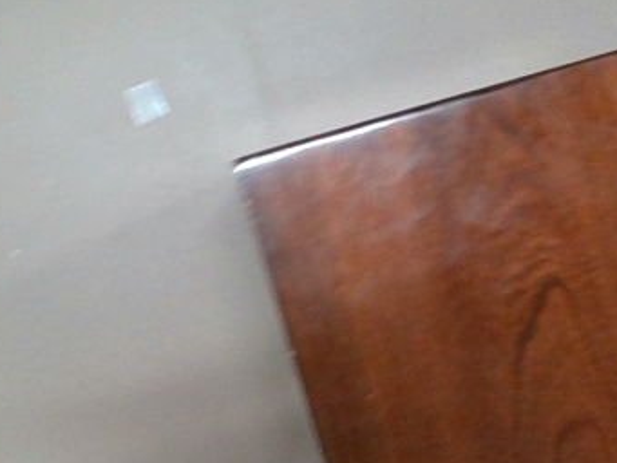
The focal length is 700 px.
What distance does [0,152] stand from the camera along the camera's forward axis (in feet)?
1.913

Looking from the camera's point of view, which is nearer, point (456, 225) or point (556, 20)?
point (456, 225)

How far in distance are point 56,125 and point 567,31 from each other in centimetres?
43.4

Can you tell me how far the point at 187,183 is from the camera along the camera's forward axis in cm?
59.7

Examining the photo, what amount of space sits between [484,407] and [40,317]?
38.2cm

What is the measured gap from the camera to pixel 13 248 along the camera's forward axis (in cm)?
58.7

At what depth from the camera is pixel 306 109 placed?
60.2 centimetres

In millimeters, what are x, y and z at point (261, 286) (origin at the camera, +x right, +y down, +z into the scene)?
(-41, 49, 605)

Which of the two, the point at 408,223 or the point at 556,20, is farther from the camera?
the point at 556,20

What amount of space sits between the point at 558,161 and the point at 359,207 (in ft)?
0.381

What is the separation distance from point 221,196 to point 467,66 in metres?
0.234

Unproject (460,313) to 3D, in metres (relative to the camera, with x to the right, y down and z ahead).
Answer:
(0.088, 0.048, 0.404)

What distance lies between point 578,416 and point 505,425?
0.148 ft

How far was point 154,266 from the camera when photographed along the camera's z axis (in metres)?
0.598

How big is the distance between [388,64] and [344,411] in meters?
0.321

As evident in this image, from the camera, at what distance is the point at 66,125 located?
0.586m

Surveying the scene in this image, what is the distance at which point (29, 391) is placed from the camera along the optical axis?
59.4 cm

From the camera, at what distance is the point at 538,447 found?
413mm

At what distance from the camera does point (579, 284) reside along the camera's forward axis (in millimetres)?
410

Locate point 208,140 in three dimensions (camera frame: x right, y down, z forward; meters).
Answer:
(-0.083, -0.075, 0.596)

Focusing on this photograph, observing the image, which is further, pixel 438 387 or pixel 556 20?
pixel 556 20
